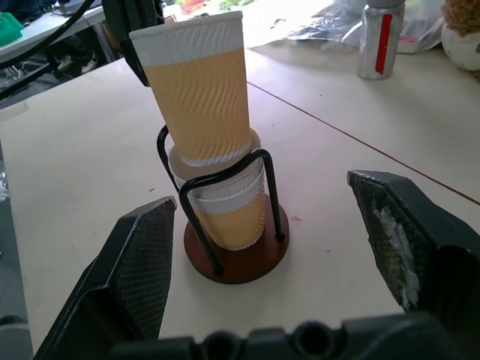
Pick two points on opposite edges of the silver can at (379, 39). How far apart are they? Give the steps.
Physical size ~ 5.1 cm
Opposite edges: (360, 37), (398, 41)
Size in the image = sqrt((398 - 360)**2 + (41 - 37)**2) = 38 px
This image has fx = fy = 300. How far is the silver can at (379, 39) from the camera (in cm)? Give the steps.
Distance = focal length * physical size / size in the image = 300 * 5.1 / 38 = 40.3 cm
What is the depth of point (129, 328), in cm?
6.4
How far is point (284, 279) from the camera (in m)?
0.241
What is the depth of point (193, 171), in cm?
19.4
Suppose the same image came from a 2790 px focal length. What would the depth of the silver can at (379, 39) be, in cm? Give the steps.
Distance = focal length * physical size / size in the image = 2790 * 5.1 / 38 = 374.4 cm
